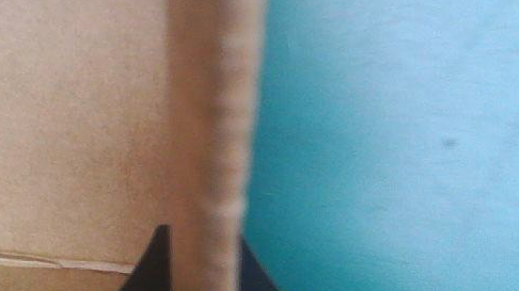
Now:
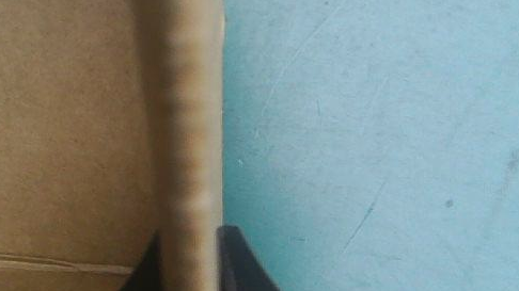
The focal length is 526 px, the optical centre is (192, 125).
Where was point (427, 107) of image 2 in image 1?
[427, 23]
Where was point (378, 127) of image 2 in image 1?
[363, 53]
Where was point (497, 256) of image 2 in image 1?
[508, 201]
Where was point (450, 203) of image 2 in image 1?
[453, 141]
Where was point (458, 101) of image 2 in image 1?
[468, 13]
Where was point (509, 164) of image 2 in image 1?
out of view
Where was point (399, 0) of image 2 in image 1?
out of view
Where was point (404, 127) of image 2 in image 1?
[396, 51]
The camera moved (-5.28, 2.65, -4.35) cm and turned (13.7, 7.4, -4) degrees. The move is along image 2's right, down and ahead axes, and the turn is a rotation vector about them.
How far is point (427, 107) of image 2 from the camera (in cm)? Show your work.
In image 1: (427, 23)
Lens distortion: small
Without the rotation = (427, 23) rotated by (-13.7, -7.4, 4) degrees = (349, 165)
Parallax in x = 349 − 427 = -78 px
Pixels from centre = 349 − 192 = 157 px
Depth = (focal length × move right − pixels from centre × move ahead) ÷ parallax = (526 × (-5.28) − 157 × (-4.35)) ÷ (-78) = (-2777.28 − (-682.95)) ÷ (-78) = -2094.33 ÷ (-78) = 26.9 cm
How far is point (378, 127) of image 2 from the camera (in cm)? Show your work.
In image 1: (363, 53)
Lens distortion: small
Without the rotation = (363, 53) rotated by (-13.7, -7.4, 4) degrees = (290, 189)
Parallax in x = 290 − 378 = -88 px
Pixels from centre = 290 − 192 = 98 px
Depth = (focal length × move right − pixels from centre × move ahead) ÷ parallax = (526 × (-5.28) − 98 × (-4.35)) ÷ (-88) = (-2777.28 − (-426.3)) ÷ (-88) = -2350.98 ÷ (-88) = 26.7 cm
